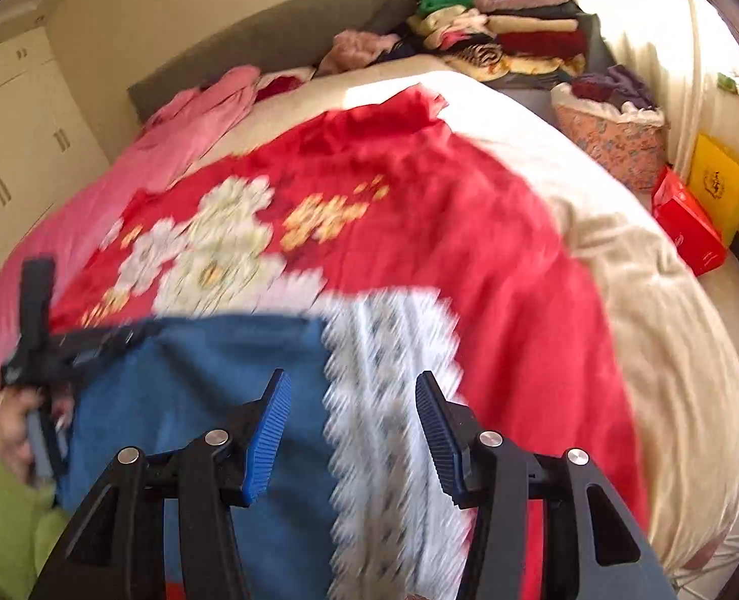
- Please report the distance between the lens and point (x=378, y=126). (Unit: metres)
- That's 0.414 m.
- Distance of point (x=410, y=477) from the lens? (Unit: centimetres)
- 12.7 cm from the camera.
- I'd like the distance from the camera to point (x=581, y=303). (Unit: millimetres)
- Around 169 mm.
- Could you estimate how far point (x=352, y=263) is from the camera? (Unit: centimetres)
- 24.3 cm from the camera.
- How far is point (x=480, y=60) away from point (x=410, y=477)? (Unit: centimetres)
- Approximately 158.1 cm.
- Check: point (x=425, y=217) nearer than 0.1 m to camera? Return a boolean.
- False
